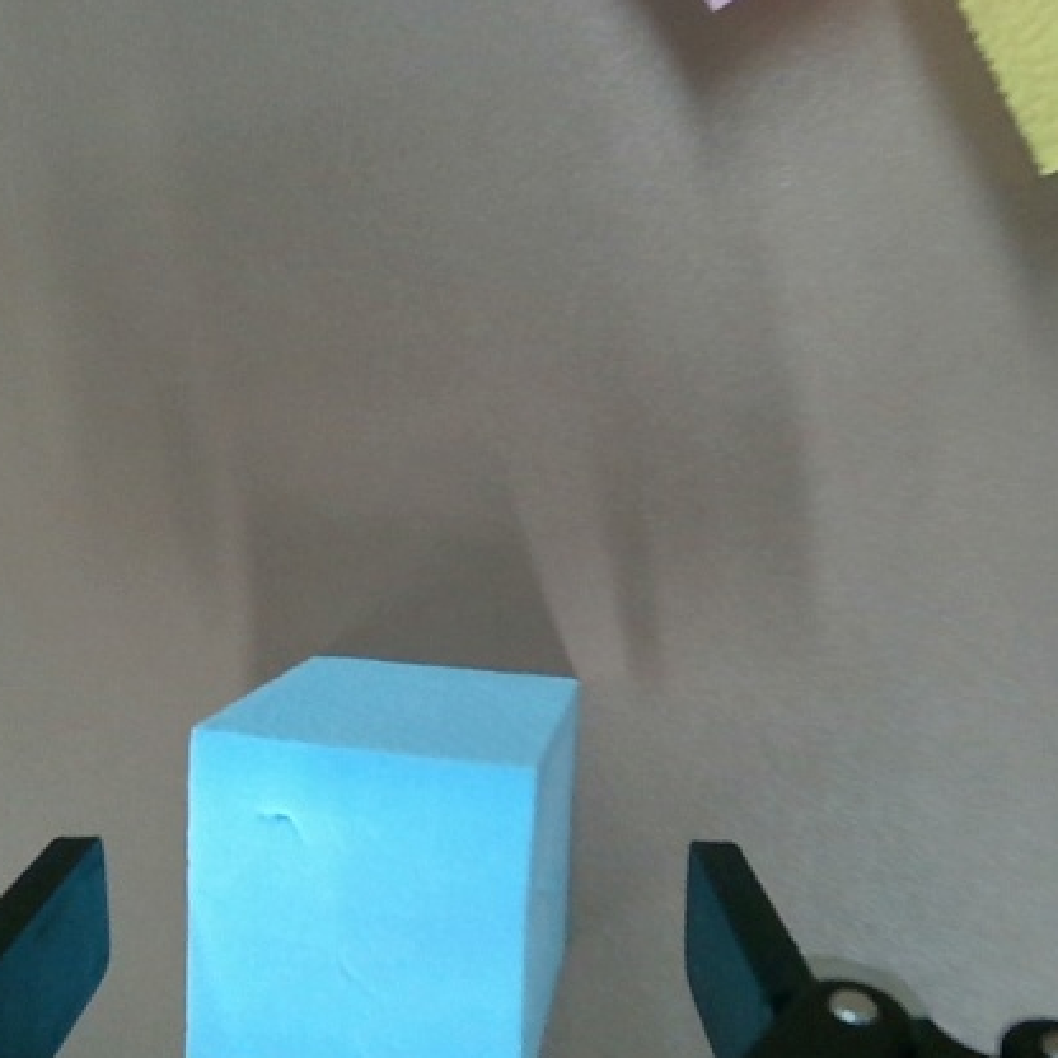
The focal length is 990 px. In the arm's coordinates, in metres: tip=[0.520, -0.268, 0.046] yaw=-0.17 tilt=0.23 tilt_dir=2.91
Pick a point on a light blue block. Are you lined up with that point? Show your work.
Light blue block: pixel (375, 901)
Where the gripper would land: (396, 897)
Gap right in the image ≈ -0.002 m
Gap up in the image ≈ 0.002 m
Image right, in the arm's axes = (cos(yaw), sin(yaw)) = (cos(-0.17), sin(-0.17)) = (0.986, -0.169)
Image up, in the arm's axes = (-sin(yaw), cos(yaw)) = (0.169, 0.986)
Move = gap right × image right + gap up × image up = -0.002 × (0.986, -0.169) + 0.002 × (0.169, 0.986) = (-0.002, 0.002) m
Goal = tip + move = (0.520, -0.268) + (-0.002, 0.002) = (0.518, -0.266) m
Distance to move = √((-0.002)² + 0.002²) = 0.003 m
Lined up (within 0.02 m)? 0.003 < 0.02, so yes
